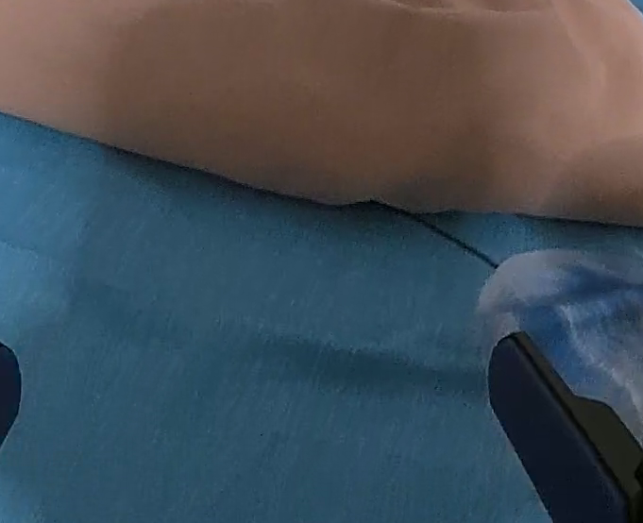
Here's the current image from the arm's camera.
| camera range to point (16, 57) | 23.5 centimeters. |
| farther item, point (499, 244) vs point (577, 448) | Point (499, 244). |
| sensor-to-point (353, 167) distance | 20.7 centimeters. |
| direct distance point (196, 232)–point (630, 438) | 16.4 centimeters. |
